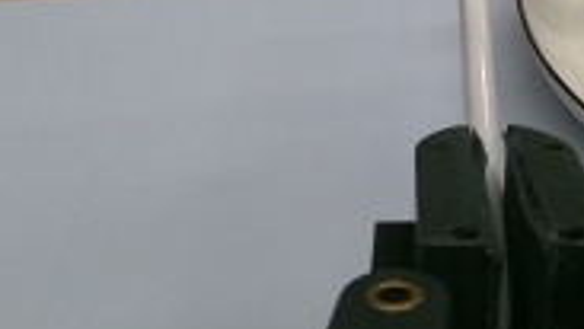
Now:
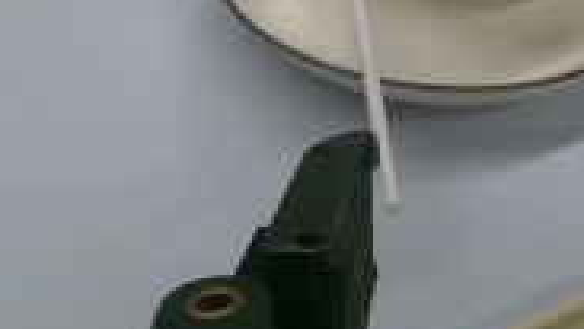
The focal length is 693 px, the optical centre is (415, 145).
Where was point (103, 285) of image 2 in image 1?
hidden
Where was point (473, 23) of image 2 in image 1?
out of view
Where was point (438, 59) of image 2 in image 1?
out of view
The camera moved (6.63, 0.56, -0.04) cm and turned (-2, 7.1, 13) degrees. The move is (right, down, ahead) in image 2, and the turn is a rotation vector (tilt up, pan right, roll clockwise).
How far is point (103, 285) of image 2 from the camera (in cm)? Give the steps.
Same point in image 1: hidden, so can't triangulate
Depth ~ 19.7 cm
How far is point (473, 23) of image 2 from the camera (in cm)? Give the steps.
Same point in image 1: out of view, so can't triangulate
Depth ~ 25.8 cm
